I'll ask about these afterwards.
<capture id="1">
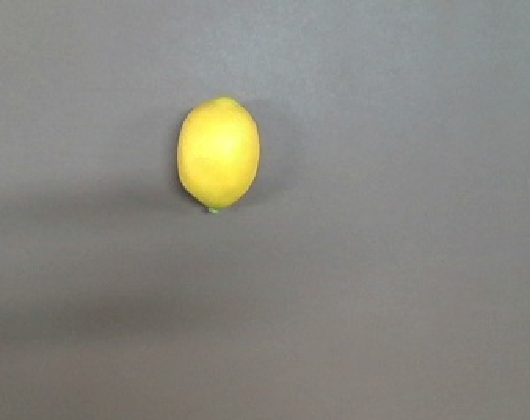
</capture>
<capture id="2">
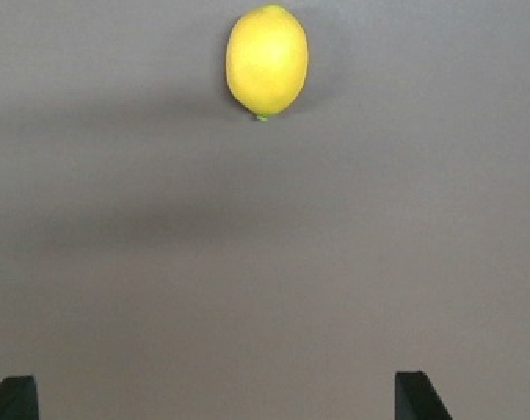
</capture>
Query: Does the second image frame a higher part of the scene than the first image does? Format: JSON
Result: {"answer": "no"}
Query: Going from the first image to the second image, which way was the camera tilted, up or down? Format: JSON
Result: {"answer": "down"}
